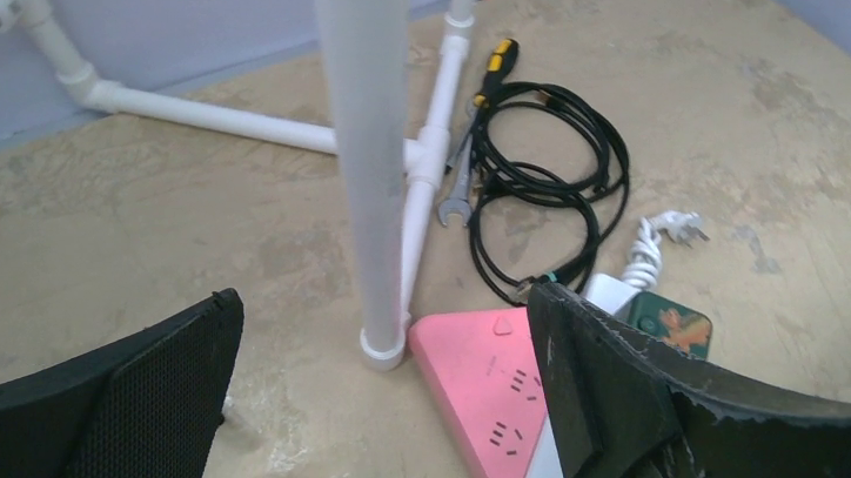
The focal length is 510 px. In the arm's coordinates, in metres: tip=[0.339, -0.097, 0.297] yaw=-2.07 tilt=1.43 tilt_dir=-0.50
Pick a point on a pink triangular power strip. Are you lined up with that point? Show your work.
Pink triangular power strip: at (473, 349)
Where the gripper would land if lowered straight down: (393, 448)
Error right in the image ~ 0.058 m
Error up in the image ~ 0.062 m
Image right, in the arm's axes = (cos(yaw), sin(yaw)) = (cos(-2.07), sin(-2.07)) = (-0.479, -0.878)
Image up, in the arm's axes = (-sin(yaw), cos(yaw)) = (0.878, -0.479)
Move = error right * image right + error up * image up = 0.058 * (-0.479, -0.878) + 0.062 * (0.878, -0.479) = (0.027, -0.081) m
New position = tip + move = (0.339, -0.097) + (0.027, -0.081) = (0.366, -0.178) m
Length of the move = sqrt(0.027**2 + (-0.081)**2) = 0.085 m
Lined up (within 0.02 m)? 0.085 >= 0.02, so no
